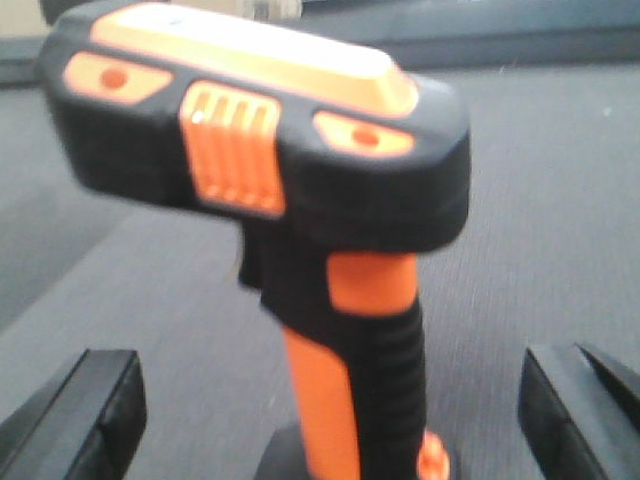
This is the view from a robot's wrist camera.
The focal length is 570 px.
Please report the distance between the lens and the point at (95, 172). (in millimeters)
133 mm.
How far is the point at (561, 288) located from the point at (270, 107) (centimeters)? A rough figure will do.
25 cm.
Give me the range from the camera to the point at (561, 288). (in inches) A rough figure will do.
13 in.
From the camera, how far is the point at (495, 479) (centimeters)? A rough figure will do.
23 cm.
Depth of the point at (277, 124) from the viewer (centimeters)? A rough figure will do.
13 cm.
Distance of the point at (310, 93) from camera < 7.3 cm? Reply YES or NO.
NO.
